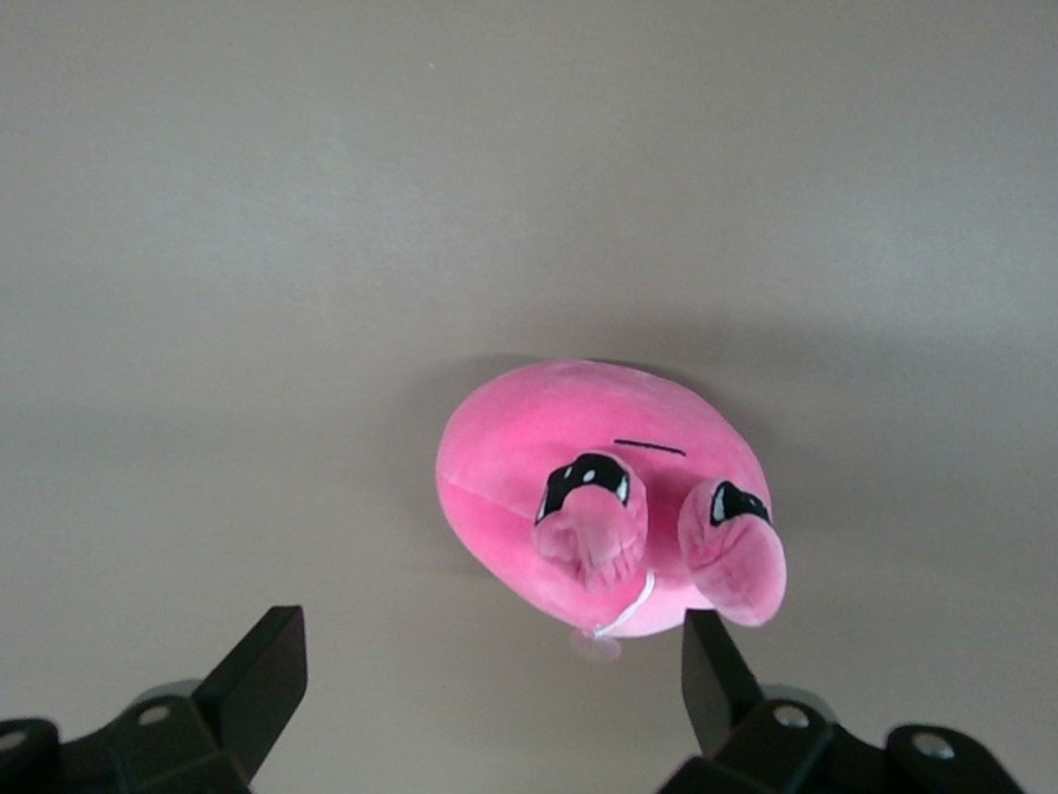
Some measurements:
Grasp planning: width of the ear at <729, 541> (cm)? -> 3.8 centimeters
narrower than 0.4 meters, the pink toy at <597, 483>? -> yes
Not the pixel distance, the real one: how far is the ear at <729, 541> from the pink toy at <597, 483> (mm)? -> 57 millimeters
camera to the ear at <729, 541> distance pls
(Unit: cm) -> 25.5 centimeters
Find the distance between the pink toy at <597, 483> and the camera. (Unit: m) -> 0.258 meters
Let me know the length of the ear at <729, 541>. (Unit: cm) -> 6.1 centimeters
